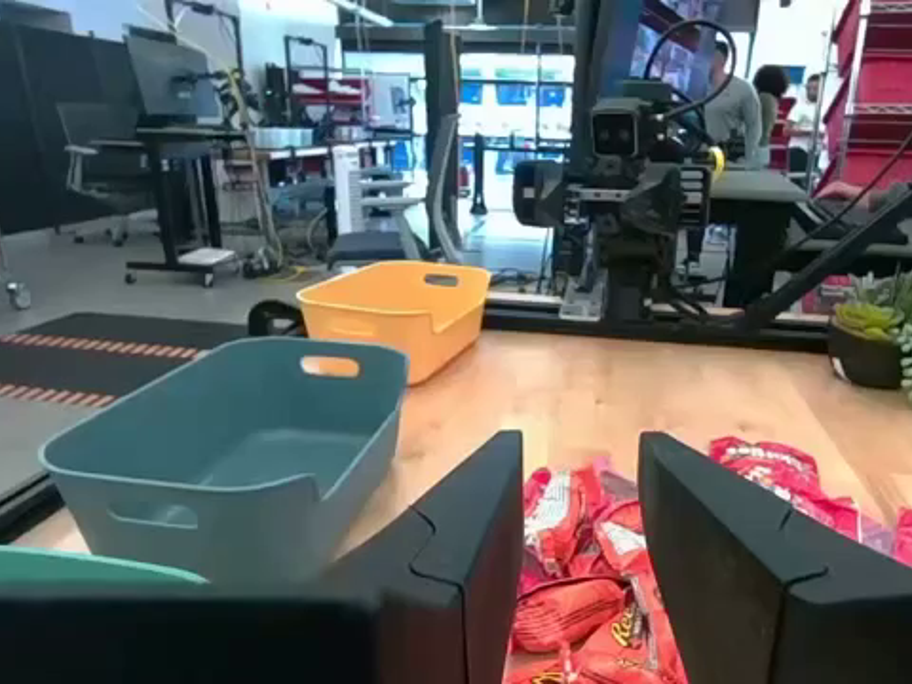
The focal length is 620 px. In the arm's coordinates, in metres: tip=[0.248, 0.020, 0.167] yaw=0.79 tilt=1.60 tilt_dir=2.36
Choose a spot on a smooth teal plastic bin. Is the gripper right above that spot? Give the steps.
Smooth teal plastic bin: at (175, 500)
Going straight down, the gripper lands: below the image
Gap right in the image ≈ -0.173 m
Gap up in the image ≈ 0.145 m
Image right, in the arm's axes = (cos(yaw), sin(yaw)) = (cos(0.79), sin(0.79)) = (0.704, 0.710)
Image up, in the arm's axes = (-sin(yaw), cos(yaw)) = (-0.710, 0.704)
Move = gap right * image right + gap up * image up = -0.173 * (0.704, 0.710) + 0.145 * (-0.710, 0.704) = (-0.225, -0.021) m
Goal = tip + move = (0.248, 0.020) + (-0.225, -0.021) = (0.023, -0.001) m
Distance to move = sqrt((-0.225)^2 + (-0.021)^2) = 0.226 m
Lined up (within 0.02 m)? 0.226 >= 0.02, so no
